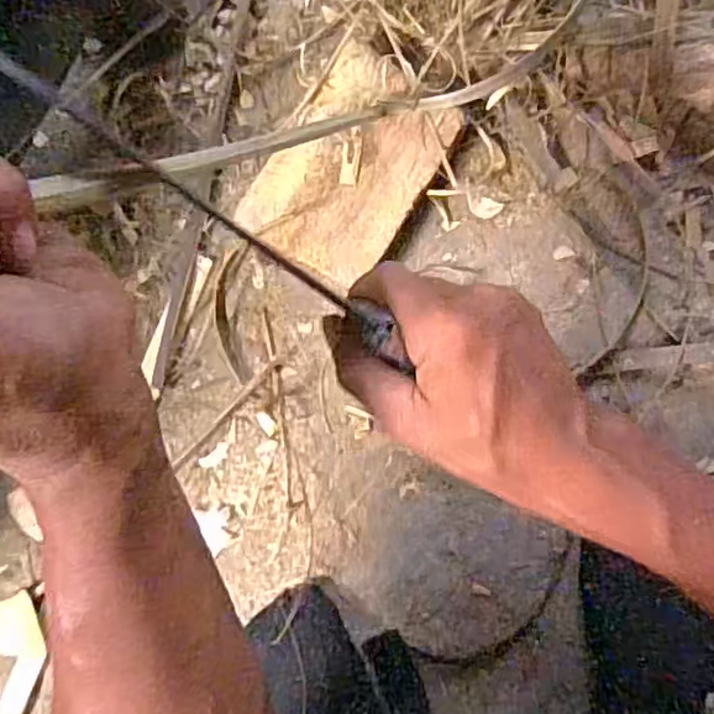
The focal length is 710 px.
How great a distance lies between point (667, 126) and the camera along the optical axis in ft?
1.646

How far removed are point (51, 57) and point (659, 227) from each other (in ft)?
1.512

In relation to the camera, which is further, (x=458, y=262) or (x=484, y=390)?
(x=458, y=262)

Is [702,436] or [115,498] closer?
[115,498]

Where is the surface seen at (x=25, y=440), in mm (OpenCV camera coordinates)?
(-85, 20, 196)

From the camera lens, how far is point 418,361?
30.2cm

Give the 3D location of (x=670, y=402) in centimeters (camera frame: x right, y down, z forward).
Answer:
(23.2, 3.2, 52.1)

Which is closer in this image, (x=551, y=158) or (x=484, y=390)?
(x=484, y=390)

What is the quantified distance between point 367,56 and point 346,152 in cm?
7.4

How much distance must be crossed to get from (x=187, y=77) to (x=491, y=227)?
0.915 feet

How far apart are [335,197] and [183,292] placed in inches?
6.10

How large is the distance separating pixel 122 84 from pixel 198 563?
0.420m

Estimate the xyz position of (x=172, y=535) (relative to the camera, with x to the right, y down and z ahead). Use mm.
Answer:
(-61, 58, 255)

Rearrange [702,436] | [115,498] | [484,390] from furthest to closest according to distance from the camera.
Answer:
[702,436], [484,390], [115,498]

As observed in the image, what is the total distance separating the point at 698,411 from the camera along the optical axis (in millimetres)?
518

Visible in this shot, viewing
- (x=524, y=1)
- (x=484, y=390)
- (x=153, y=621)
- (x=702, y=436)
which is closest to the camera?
(x=153, y=621)

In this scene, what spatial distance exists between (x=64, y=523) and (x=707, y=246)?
0.467 meters

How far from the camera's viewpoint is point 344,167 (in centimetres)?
51.8

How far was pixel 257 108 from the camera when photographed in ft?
1.857

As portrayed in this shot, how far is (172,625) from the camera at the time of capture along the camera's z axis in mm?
259

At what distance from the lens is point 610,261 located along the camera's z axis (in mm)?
520

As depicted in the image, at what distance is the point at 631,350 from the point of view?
516 mm

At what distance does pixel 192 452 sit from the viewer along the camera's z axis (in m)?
0.605
